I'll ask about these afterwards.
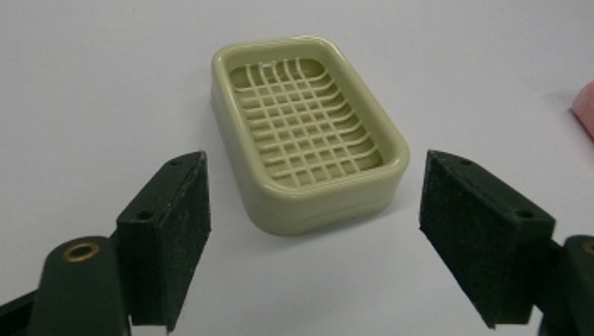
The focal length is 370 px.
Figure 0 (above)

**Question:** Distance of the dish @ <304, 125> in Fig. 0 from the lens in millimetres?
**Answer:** 217

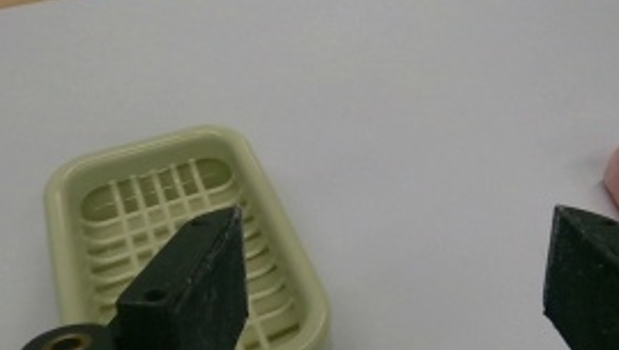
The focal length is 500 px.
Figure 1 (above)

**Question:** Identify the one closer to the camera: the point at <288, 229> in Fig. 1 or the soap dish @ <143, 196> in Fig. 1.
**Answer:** point at <288, 229> in Fig. 1

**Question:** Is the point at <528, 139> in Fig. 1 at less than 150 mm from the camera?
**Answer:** No.

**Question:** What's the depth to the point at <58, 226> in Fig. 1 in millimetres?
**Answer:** 196

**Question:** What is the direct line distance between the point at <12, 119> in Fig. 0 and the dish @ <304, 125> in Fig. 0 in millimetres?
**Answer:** 177

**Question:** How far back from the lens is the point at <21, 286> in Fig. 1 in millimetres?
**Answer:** 214

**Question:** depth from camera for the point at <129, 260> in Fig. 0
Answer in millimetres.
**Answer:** 69

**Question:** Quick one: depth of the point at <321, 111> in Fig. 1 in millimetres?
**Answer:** 294

